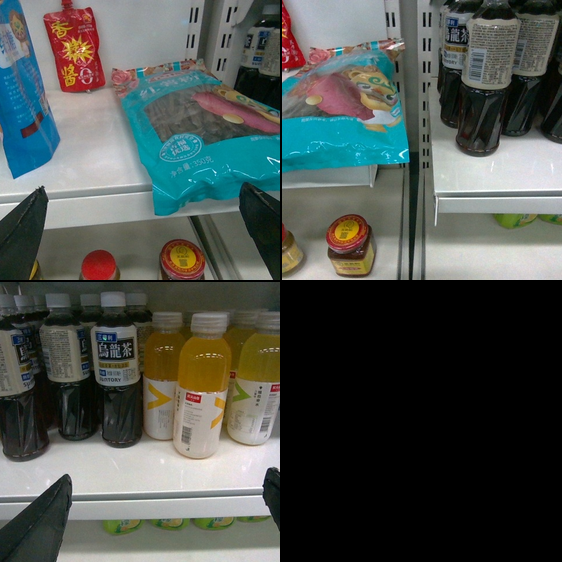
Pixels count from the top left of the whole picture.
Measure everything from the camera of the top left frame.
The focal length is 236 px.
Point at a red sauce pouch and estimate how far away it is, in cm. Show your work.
Pixel: (74, 52)
Opposite edges: (52, 51), (98, 39)
Apparent size = sqrt((98 - 52)**2 + (51 - 39)**2) = 48 px
Real size ~ 9.2 cm
Distance = focal length * real size / apparent size = 236 * 9.2 / 48 = 45.2 cm
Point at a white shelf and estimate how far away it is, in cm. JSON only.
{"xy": [92, 205], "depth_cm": 22.3}
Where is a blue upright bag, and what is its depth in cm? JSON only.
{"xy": [17, 88], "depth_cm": 21.4}
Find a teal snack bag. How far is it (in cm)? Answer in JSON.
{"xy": [209, 140], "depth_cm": 22.8}
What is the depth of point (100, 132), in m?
0.329
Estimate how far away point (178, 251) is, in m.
0.389
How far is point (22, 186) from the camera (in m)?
0.230
